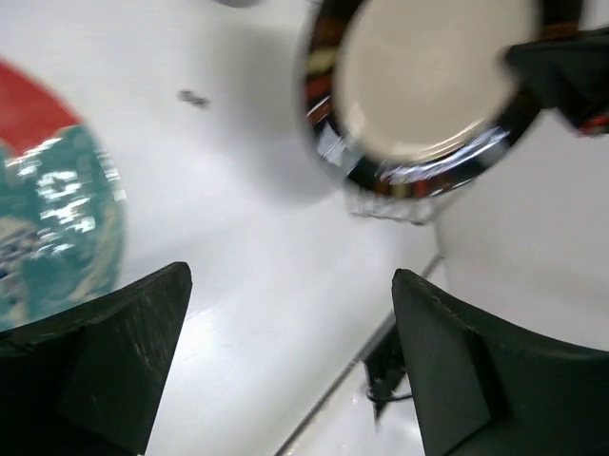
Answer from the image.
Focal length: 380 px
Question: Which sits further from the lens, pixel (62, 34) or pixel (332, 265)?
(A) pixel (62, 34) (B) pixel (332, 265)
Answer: B

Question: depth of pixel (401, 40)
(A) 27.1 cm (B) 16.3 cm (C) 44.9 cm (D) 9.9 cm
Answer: A

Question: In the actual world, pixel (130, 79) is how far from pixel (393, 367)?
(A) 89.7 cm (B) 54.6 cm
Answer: B

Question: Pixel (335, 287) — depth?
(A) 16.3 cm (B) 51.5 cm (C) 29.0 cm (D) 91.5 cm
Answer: B

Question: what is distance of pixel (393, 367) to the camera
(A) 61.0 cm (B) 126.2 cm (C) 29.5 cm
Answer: A

